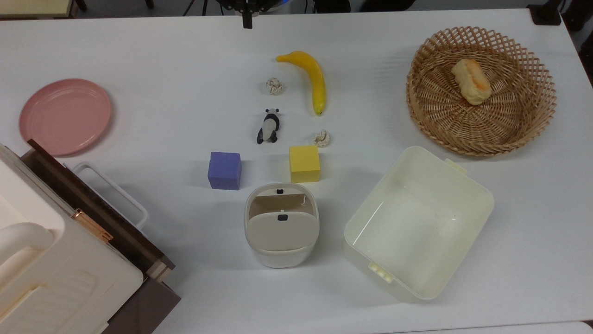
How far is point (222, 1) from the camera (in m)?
0.624
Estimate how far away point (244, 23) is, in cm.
67.0
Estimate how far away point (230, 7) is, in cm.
63.6
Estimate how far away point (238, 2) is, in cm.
61.8
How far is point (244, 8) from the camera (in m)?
0.640
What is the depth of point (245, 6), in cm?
64.8
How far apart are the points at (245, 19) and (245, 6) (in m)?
0.023
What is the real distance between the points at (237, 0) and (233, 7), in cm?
3.1
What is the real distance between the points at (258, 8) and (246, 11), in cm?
2.7
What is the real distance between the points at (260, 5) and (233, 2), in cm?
4.2
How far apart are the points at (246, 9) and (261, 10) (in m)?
0.038
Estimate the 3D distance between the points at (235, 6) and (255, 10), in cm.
3.1
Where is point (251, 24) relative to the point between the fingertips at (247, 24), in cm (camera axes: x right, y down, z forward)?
0.7, 0.4, -1.0
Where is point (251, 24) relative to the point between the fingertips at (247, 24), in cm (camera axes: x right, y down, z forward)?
0.8, 0.3, -1.0
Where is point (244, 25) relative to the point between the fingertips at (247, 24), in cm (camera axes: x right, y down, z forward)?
-0.4, 0.6, -1.4
